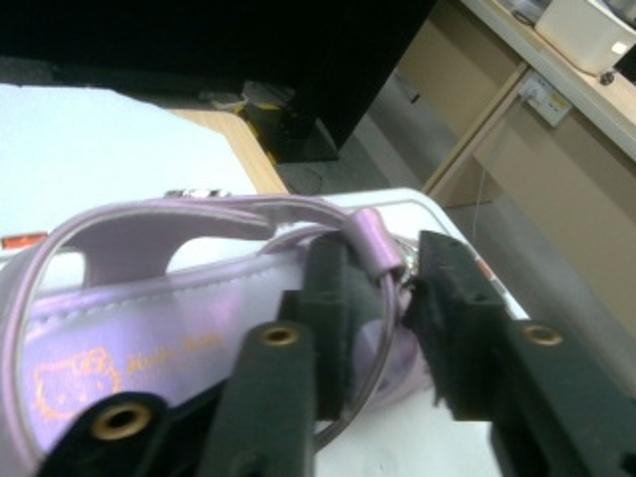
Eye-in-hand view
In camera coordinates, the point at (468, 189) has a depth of 1.79 m.
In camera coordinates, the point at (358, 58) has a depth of 1.34 m.
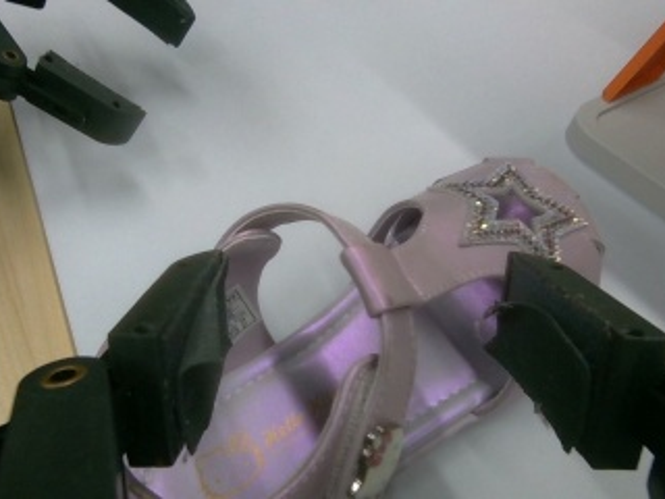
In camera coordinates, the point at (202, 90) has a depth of 0.25 m.
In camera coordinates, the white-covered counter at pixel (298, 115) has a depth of 0.24 m.
